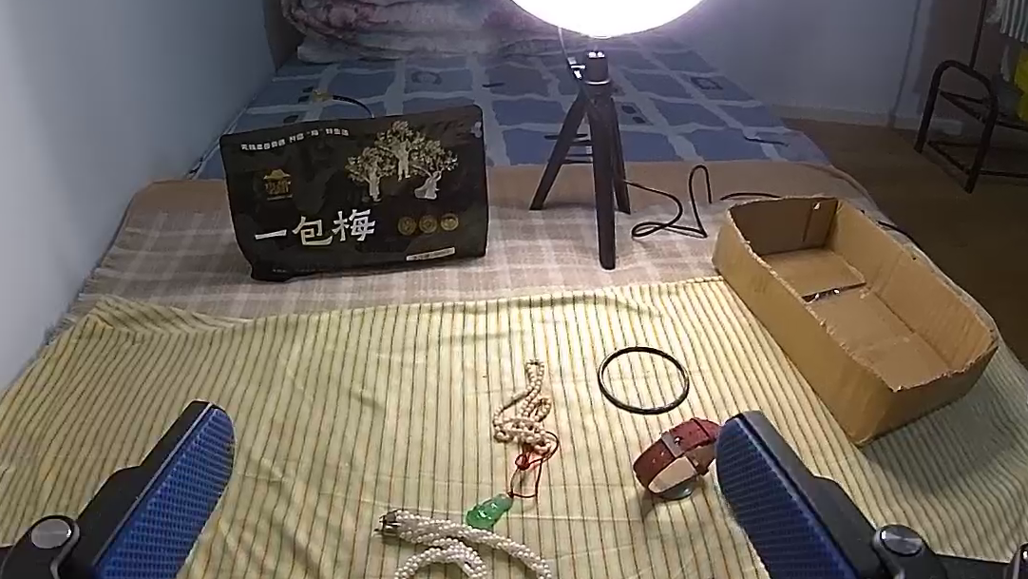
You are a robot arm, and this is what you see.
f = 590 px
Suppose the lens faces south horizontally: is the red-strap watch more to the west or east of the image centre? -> west
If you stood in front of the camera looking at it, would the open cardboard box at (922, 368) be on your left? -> yes
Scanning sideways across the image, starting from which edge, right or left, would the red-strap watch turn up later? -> left
